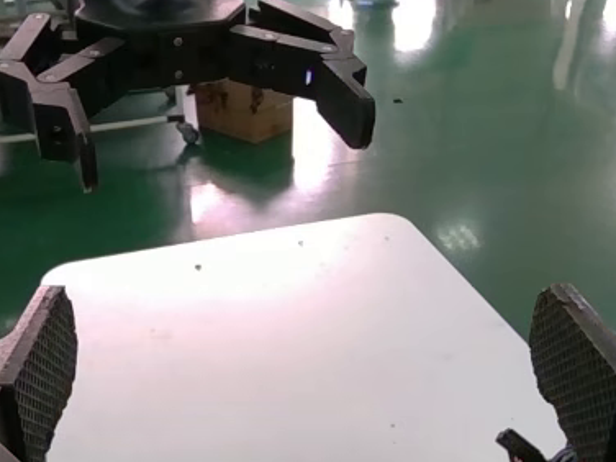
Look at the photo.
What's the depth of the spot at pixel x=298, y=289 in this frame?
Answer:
About 97.3cm.
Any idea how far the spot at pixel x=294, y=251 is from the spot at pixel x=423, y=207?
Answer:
About 171.4cm.
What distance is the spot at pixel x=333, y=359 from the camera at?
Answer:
About 84.9cm.
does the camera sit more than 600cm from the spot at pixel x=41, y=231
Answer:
No.
